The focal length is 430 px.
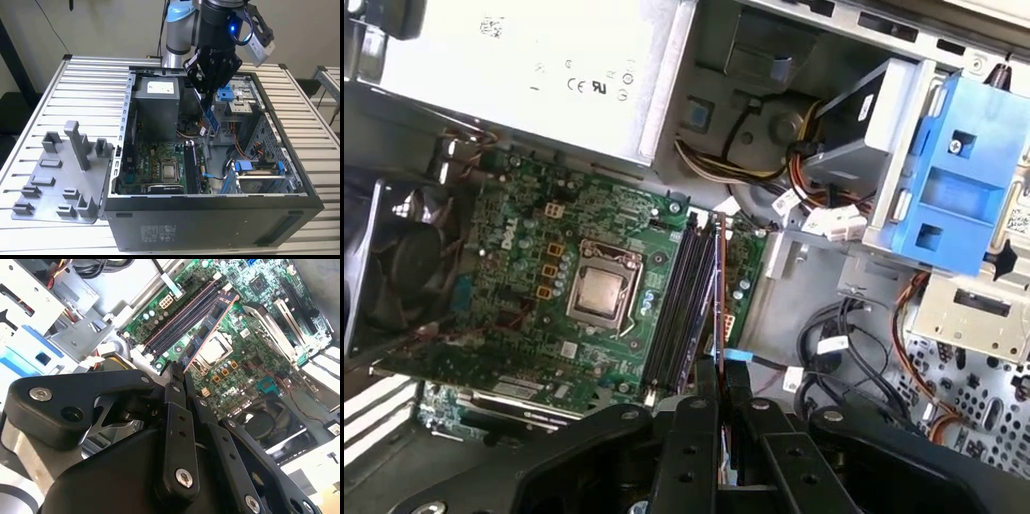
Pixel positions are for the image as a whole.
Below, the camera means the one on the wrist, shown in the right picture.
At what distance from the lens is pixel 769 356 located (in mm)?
375

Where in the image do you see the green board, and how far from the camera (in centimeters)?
[528, 214], 34.0 centimeters

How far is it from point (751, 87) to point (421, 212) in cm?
25.2

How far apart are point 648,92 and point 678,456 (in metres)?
0.159

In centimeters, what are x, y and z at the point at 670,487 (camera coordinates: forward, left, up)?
(7.7, 0.3, -4.1)

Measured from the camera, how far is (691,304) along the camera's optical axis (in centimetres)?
34.4

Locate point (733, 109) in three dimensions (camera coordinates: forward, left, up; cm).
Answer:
(34.1, -3.7, 12.3)

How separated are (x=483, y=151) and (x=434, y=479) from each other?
0.247 meters

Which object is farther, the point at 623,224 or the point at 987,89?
the point at 623,224

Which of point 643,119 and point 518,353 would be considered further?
point 518,353

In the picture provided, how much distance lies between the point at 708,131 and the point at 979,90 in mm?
196

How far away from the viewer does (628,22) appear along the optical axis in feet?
0.622

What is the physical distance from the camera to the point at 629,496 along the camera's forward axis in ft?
0.345

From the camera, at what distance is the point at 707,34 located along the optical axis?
0.243m

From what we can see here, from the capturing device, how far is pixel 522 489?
78 mm

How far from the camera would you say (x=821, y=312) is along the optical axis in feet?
1.189

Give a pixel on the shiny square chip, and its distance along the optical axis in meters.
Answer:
(603,292), 0.344 meters

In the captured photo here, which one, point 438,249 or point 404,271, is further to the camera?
point 438,249

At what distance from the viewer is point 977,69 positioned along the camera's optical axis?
186 millimetres
